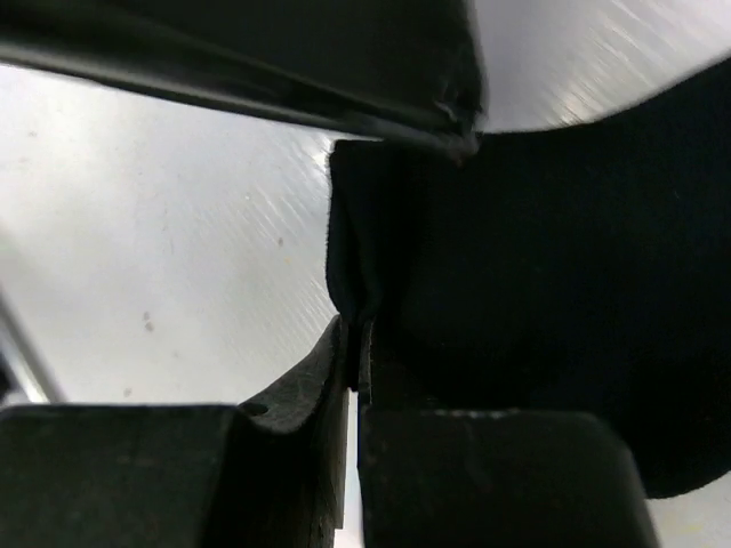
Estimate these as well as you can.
less depth (the surface at (372, 26) vs the surface at (191, 246)): The surface at (372, 26)
less depth (the surface at (609, 40) vs the surface at (46, 320)): The surface at (609, 40)
less depth (the surface at (101, 164) vs the surface at (700, 335)): The surface at (700, 335)
d(the surface at (241, 164), the surface at (191, 246)): 4.2 cm
the surface at (46, 320) → the surface at (700, 335) length: 28.0 cm
